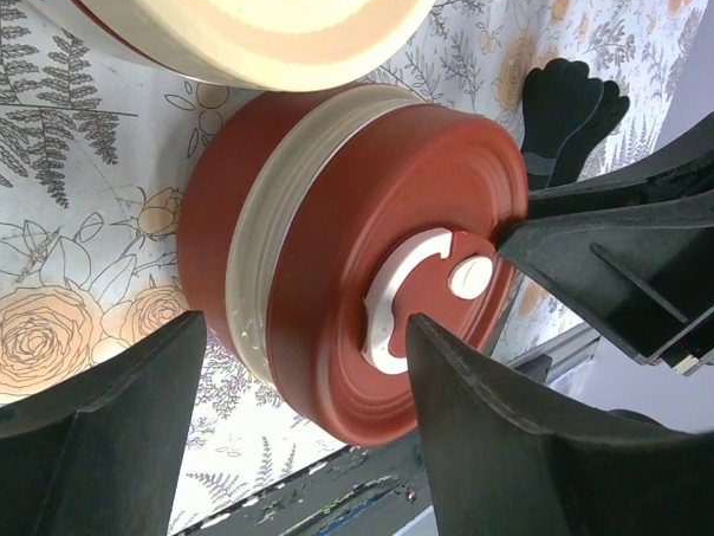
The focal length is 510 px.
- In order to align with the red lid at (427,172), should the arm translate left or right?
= right
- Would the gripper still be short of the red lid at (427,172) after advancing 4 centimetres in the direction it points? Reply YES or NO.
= NO.
